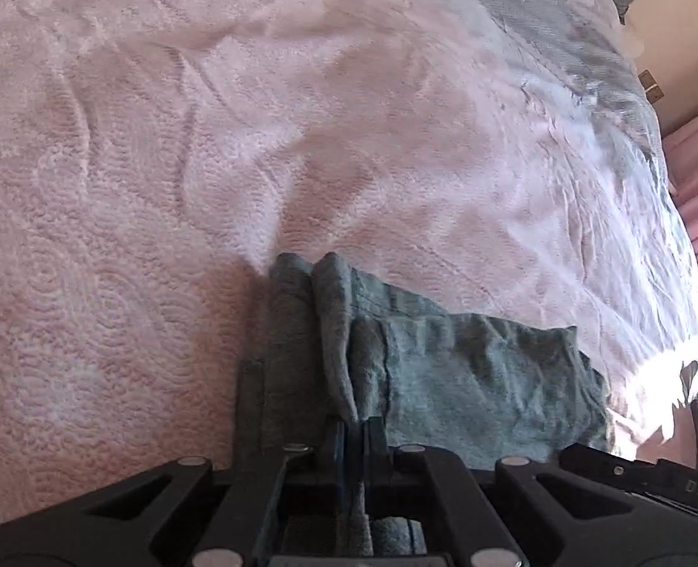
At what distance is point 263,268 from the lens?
0.201 m

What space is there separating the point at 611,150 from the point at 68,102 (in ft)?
3.047

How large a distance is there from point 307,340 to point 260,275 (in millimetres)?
42

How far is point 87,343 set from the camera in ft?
0.447

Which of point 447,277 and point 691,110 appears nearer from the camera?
point 447,277

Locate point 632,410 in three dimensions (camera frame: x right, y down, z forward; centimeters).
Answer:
(26.8, 11.6, 37.8)

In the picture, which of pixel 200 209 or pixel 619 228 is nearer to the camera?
pixel 200 209

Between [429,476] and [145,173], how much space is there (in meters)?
0.156

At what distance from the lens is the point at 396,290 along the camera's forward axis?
0.208 meters

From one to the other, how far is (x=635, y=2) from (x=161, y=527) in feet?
6.458

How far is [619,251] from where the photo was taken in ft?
1.734

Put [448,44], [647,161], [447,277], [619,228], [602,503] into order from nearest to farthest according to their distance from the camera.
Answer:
[602,503]
[447,277]
[448,44]
[619,228]
[647,161]

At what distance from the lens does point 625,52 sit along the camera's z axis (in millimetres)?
1066

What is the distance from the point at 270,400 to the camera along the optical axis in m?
0.162

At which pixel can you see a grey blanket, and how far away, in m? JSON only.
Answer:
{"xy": [544, 0], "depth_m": 0.898}

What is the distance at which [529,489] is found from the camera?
3.05 inches

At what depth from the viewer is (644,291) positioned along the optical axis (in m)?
0.553

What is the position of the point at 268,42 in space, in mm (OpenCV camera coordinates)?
(-52, -155, 274)

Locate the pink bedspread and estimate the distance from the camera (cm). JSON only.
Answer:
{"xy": [111, 160], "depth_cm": 16.7}
